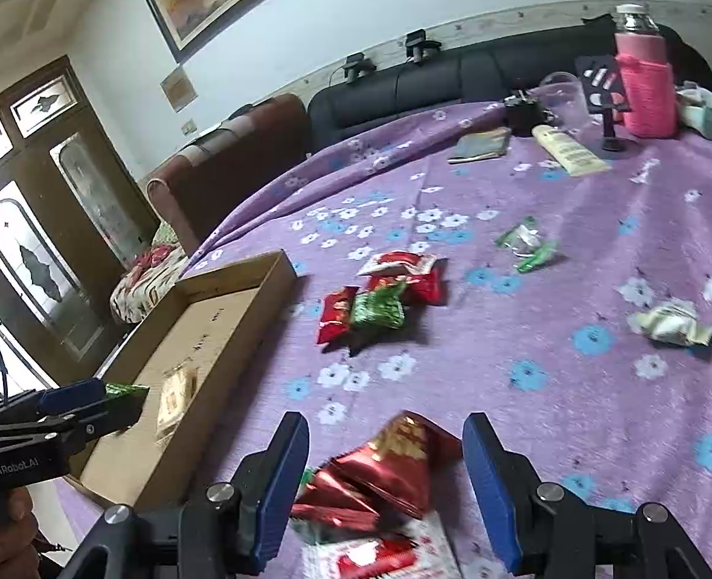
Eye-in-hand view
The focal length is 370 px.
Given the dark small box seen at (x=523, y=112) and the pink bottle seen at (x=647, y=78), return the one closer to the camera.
The pink bottle

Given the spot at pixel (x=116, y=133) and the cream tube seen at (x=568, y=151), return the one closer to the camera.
The cream tube seen at (x=568, y=151)

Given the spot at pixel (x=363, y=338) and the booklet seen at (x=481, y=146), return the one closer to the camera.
The spot at pixel (x=363, y=338)

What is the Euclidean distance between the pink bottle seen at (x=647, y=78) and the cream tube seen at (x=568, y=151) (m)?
About 0.161 metres

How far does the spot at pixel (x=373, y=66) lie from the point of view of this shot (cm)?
About 160.5 centimetres

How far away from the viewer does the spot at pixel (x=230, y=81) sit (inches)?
About 78.9 inches

